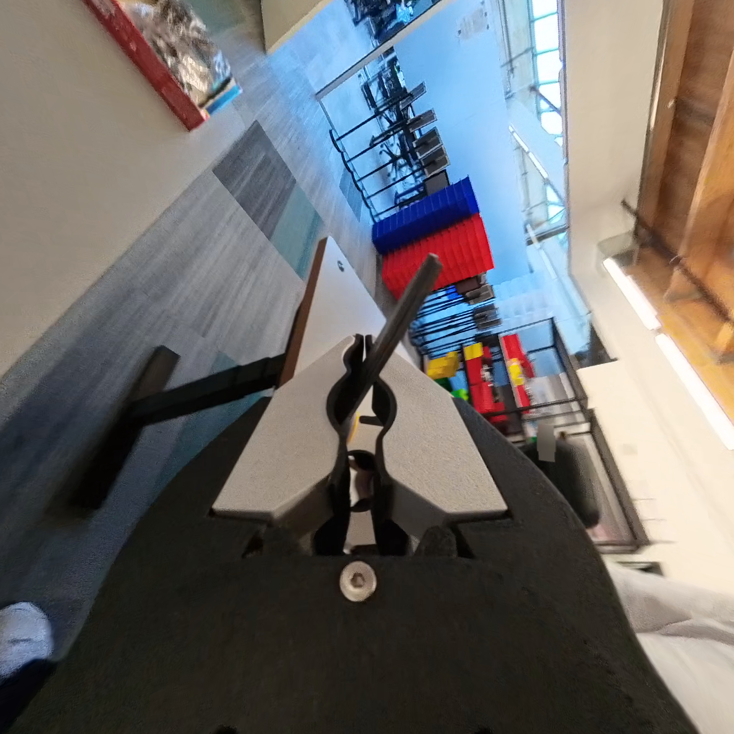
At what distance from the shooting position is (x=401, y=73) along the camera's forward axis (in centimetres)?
346.4

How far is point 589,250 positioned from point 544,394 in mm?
2554

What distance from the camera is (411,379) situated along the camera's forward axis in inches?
4.07

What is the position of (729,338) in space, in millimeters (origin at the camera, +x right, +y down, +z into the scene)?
(3623, -289, 3080)

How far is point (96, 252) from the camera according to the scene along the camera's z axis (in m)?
0.359

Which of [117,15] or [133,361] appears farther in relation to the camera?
[133,361]

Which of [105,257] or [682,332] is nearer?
[105,257]

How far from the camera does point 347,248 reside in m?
3.161

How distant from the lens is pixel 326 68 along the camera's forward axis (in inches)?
160.65

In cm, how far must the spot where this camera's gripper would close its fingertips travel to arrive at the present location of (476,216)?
412.1

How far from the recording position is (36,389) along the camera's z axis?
83.5 cm

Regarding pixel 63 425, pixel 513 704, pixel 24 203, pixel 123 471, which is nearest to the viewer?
pixel 513 704

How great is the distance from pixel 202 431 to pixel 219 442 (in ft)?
4.375

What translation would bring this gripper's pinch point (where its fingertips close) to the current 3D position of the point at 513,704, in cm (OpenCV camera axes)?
(1.9, 5.7, -11.4)

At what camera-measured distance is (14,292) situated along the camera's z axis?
28.8 centimetres

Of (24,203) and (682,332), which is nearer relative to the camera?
(24,203)

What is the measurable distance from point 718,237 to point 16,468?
18.082ft

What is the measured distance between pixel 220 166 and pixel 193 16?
136.8 centimetres

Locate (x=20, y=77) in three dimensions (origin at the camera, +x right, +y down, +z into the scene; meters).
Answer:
(-0.379, -0.317, 0.337)

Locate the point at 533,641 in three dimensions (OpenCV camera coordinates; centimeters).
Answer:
(2.4, 3.9, 4.4)

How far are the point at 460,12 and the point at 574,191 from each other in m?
2.408

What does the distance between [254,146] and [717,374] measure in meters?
4.950

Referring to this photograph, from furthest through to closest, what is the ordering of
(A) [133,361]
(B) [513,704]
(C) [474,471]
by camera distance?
(A) [133,361] → (C) [474,471] → (B) [513,704]

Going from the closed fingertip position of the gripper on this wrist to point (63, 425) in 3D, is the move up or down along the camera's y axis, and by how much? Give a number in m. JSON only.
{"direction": "down", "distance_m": 0.180}

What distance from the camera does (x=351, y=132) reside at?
3.675 meters

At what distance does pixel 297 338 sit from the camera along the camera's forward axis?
63.7 centimetres

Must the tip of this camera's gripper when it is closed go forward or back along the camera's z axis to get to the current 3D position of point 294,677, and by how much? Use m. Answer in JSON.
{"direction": "back", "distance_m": 0.112}
